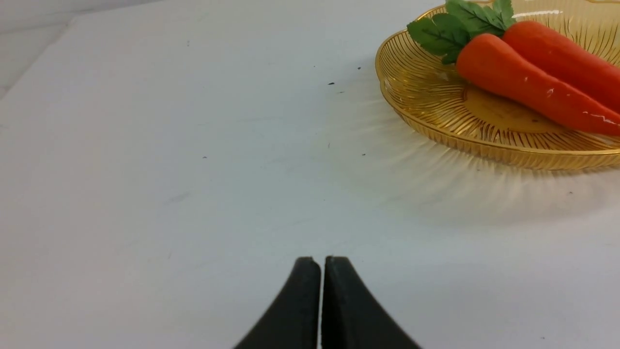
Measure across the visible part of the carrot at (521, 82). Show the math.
True size ≈ 12.7 cm
Edges: (464, 47), (603, 134)
Size in the image = √((603 - 464)² + (134 - 47)²) = 164 px
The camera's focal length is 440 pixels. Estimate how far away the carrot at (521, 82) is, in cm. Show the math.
Distance from the camera = focal length · true size / size in the image = 440 · 12.7 / 164 = 34.1 cm
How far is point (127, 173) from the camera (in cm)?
36.7
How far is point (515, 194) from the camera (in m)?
0.298
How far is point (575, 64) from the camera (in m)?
0.318
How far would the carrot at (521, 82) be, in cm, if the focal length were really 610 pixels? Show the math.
Distance from the camera = focal length · true size / size in the image = 610 · 12.7 / 164 = 47.2 cm
